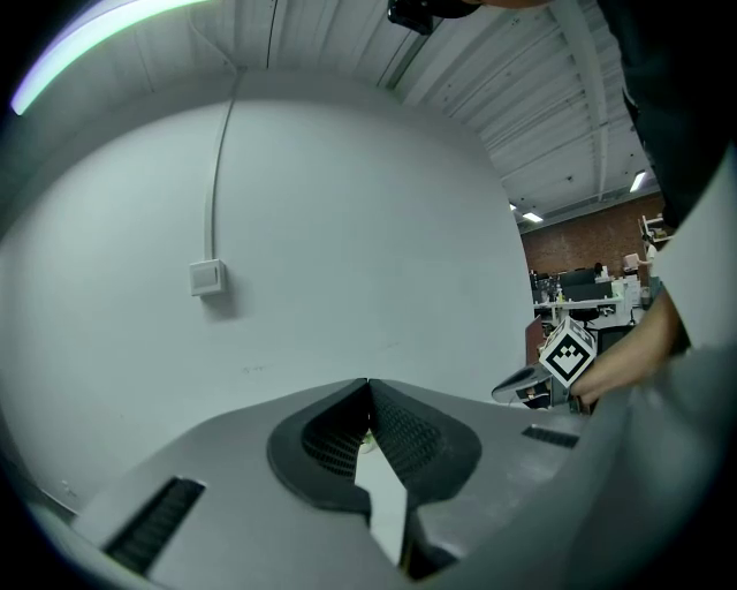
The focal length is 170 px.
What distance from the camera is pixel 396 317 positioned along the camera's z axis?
614 millimetres

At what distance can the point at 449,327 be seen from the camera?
2.364ft

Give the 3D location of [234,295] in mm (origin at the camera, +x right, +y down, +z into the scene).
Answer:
(-379, 3, 414)

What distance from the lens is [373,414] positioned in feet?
0.32

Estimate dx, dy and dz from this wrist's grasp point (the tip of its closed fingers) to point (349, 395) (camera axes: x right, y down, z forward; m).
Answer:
(-0.019, 0.003, -0.021)

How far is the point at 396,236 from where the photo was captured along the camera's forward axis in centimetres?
64.8

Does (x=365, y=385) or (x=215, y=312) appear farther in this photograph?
(x=215, y=312)

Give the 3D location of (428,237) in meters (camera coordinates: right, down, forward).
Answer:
(0.260, -0.249, 0.718)

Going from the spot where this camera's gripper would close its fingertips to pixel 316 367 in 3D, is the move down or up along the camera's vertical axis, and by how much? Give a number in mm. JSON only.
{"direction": "down", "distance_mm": 165}

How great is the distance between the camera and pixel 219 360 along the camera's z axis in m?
0.38

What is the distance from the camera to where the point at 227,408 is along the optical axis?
0.36 metres

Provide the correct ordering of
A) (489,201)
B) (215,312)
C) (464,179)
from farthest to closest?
(489,201) → (464,179) → (215,312)

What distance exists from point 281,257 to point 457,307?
2.444 ft

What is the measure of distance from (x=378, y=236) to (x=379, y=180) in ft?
0.87

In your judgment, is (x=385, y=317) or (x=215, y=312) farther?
(x=385, y=317)

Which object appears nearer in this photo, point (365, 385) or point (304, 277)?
point (365, 385)

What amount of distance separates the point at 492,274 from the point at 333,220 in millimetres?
944

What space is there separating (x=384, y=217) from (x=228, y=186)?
0.56 metres

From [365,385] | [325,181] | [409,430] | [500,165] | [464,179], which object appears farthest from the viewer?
[500,165]

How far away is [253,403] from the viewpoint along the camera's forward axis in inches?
15.68

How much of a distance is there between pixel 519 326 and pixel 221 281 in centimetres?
169.4

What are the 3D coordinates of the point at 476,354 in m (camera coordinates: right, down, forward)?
(0.554, 0.311, 0.793)

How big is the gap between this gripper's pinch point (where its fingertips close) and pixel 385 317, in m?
0.49

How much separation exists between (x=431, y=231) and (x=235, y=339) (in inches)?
32.87

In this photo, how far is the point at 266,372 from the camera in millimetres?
428

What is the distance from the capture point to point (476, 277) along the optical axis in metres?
0.84

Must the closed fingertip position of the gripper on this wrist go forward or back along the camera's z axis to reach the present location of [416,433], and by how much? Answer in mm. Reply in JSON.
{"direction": "back", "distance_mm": 48}
